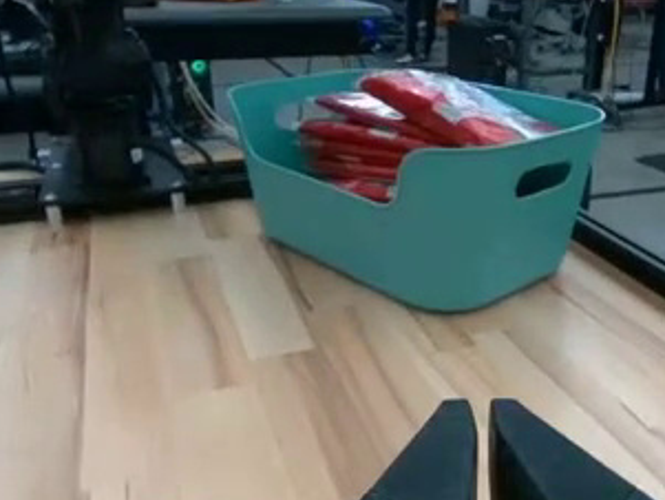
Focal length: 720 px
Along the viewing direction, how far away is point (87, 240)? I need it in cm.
Looks like 62.7 centimeters.

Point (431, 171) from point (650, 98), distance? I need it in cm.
My estimate is 423.9 centimeters.

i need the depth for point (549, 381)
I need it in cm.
It's roughly 39.7 centimeters from the lens.

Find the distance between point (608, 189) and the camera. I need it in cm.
About 318.0 centimeters from the camera.

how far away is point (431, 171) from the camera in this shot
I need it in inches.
16.9 inches or so.

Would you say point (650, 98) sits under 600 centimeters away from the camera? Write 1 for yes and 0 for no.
1

